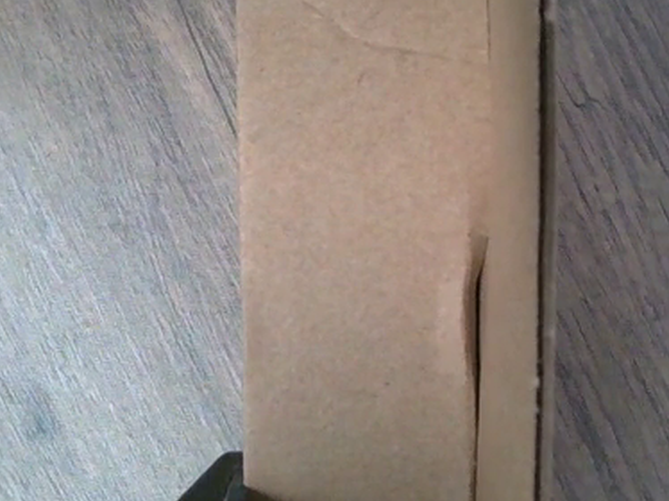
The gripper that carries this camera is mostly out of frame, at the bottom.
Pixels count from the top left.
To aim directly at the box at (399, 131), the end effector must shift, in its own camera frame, up.
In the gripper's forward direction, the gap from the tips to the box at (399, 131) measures 7 millimeters.
